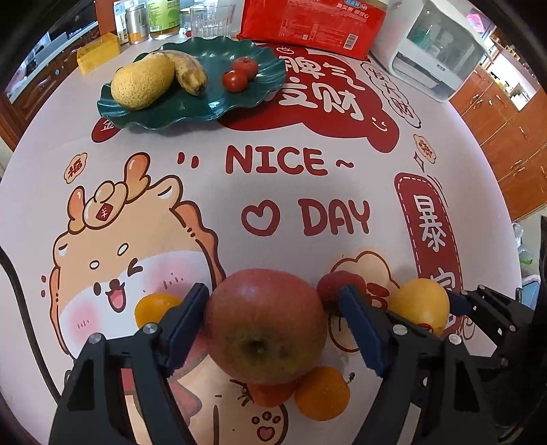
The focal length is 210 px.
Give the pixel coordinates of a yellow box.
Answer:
(99, 54)

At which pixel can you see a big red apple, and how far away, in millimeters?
(265, 326), 85 millimeters

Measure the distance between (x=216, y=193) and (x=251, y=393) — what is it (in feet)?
0.482

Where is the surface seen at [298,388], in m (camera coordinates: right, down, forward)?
(0.016, 0.096, 0.103)

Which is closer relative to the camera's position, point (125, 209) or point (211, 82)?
point (125, 209)

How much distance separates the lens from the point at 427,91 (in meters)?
0.351

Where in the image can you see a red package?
(310, 23)

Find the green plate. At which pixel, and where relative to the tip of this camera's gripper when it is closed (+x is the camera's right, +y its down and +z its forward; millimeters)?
[211,109], offset (-63, -162, 55)

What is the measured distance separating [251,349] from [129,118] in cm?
22.4

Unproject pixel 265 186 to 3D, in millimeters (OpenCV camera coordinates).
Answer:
(-6, -38, 171)

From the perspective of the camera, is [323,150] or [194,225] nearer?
[194,225]

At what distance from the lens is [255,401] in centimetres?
10.0

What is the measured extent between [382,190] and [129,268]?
0.792ft

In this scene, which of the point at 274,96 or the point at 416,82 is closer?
the point at 274,96

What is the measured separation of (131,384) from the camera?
0.100 metres

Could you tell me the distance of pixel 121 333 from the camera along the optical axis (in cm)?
11.3

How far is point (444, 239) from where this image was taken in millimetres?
193

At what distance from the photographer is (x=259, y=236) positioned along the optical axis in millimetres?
157

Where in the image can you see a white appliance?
[441,58]

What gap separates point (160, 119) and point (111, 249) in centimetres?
13.1

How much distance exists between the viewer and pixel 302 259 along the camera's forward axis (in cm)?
15.6

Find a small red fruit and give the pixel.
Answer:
(337,288)

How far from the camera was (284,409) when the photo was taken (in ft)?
0.378
